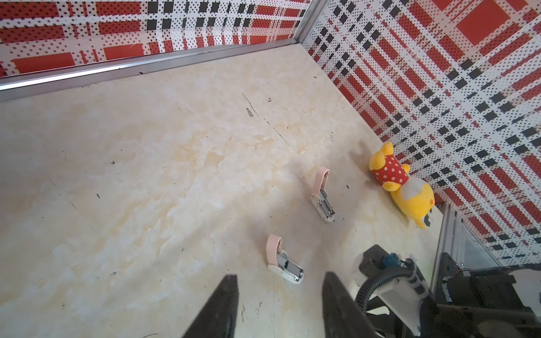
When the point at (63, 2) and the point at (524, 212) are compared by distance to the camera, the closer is the point at (63, 2).
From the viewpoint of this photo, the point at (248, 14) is 55.5 cm away.
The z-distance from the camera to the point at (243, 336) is 29.9 cm.
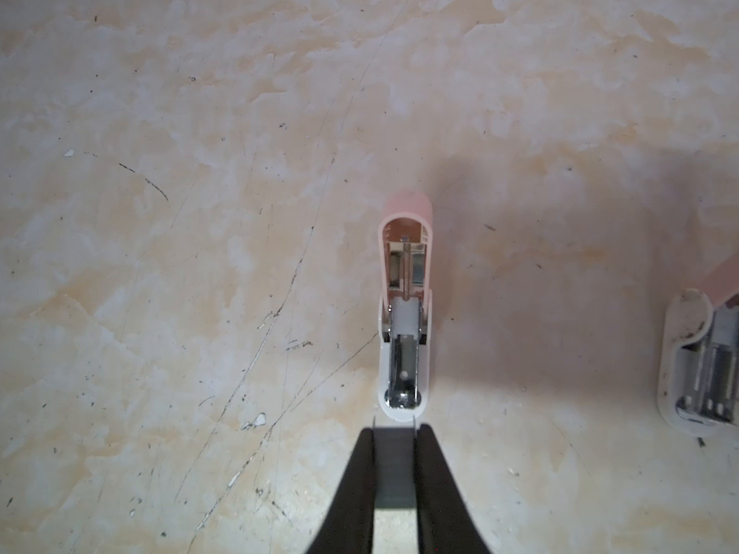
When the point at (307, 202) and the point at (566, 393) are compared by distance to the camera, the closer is the point at (566, 393).
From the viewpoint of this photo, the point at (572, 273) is 16.8 cm away.
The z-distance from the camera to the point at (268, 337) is 19.2 cm.
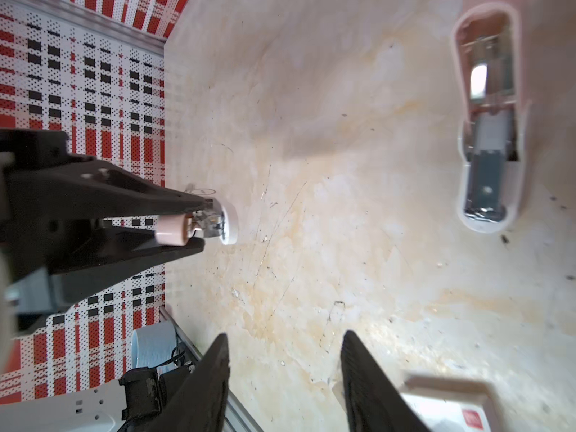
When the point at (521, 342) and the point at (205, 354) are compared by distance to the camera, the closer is the point at (205, 354).
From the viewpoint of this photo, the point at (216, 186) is 42.8 cm away.
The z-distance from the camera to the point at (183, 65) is 54.8 cm.
